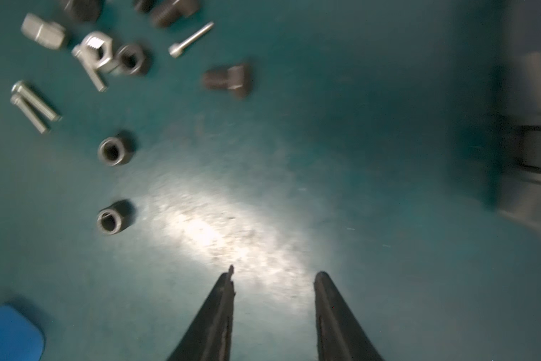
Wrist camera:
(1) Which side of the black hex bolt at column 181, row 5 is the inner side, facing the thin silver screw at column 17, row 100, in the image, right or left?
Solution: Left.
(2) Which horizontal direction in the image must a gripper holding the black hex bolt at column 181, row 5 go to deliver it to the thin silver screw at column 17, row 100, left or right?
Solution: Left.
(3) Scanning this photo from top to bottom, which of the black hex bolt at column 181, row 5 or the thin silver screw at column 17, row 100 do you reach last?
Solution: The thin silver screw.
